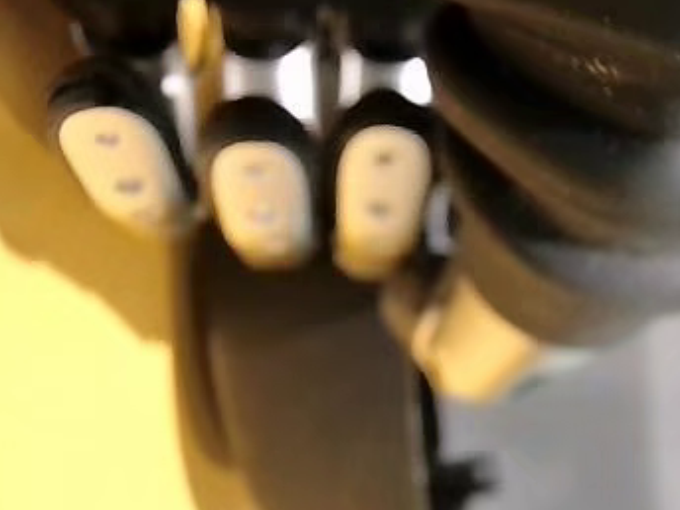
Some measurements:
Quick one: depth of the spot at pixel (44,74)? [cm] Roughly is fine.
10
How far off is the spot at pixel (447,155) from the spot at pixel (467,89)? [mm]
12
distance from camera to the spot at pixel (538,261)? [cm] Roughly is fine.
7
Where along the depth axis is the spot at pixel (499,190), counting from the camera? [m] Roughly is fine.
0.07
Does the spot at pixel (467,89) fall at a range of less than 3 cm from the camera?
No.
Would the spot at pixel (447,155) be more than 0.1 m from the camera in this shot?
No.
